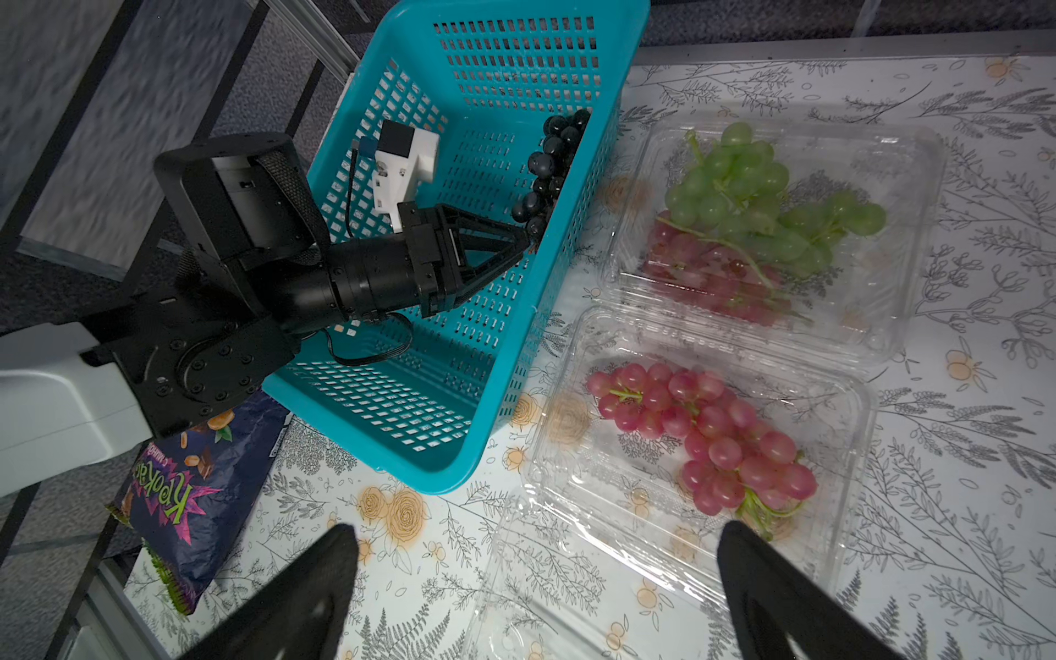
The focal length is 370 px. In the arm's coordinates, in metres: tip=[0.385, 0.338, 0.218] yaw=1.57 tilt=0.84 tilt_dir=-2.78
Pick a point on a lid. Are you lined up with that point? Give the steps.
Lid: pixel (753, 259)
Where the gripper would land if it went straight down: (633, 491)
Error right in the image ~ 0.091 m
Error up in the image ~ 0.134 m
Image right, in the arm's axes = (cos(yaw), sin(yaw)) = (cos(1.57), sin(1.57)) = (0.001, 1.000)
Image up, in the arm's axes = (-sin(yaw), cos(yaw)) = (-1.000, 0.001)
Move = error right * image right + error up * image up = 0.091 * (0.001, 1.000) + 0.134 * (-1.000, 0.001) = (-0.134, 0.091) m
Goal = tip + move = (0.385, 0.338) + (-0.134, 0.091) = (0.251, 0.429) m
Distance to move = sqrt((-0.134)**2 + 0.091**2) = 0.162 m
Lined up (within 0.02 m)? 0.162 >= 0.02, so no
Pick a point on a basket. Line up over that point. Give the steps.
Basket: pixel (467, 70)
Where the gripper would land if it went straight down: (633, 491)
Error right in the image ~ -0.131 m
Error up in the image ~ 0.372 m
Image right, in the arm's axes = (cos(yaw), sin(yaw)) = (cos(1.57), sin(1.57)) = (0.001, 1.000)
Image up, in the arm's axes = (-sin(yaw), cos(yaw)) = (-1.000, 0.001)
Move = error right * image right + error up * image up = -0.131 * (0.001, 1.000) + 0.372 * (-1.000, 0.001) = (-0.372, -0.131) m
Goal = tip + move = (0.385, 0.338) + (-0.372, -0.131) = (0.013, 0.207) m
Distance to move = sqrt((-0.372)**2 + (-0.131)**2) = 0.394 m
Lined up before the move (within 0.02 m)? 0.394 >= 0.02, so no
